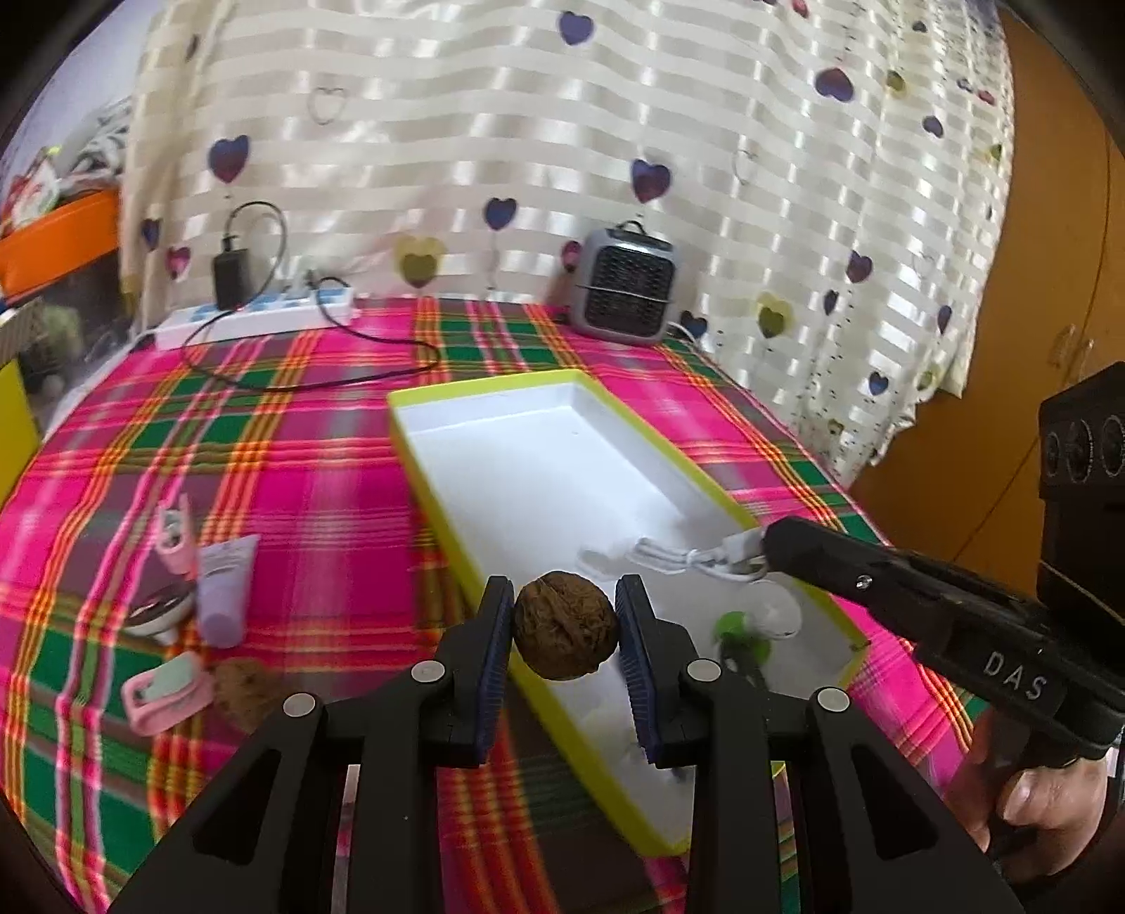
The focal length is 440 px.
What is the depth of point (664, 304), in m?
0.46
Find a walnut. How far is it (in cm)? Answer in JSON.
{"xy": [564, 623], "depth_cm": 10.4}
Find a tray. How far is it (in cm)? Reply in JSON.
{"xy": [533, 474], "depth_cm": 27.3}
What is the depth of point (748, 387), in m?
0.68
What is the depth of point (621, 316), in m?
0.47
